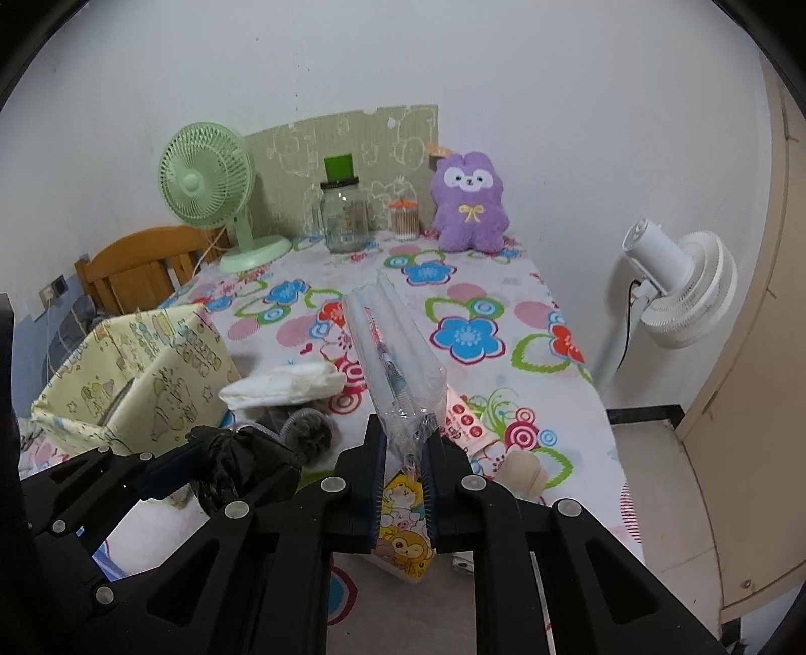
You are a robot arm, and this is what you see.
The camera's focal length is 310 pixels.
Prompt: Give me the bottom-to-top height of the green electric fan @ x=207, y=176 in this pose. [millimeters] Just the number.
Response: 296

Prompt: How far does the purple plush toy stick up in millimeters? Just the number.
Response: 149

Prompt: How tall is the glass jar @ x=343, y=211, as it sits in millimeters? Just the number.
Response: 131

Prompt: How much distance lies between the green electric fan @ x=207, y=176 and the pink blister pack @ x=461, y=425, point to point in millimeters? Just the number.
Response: 547

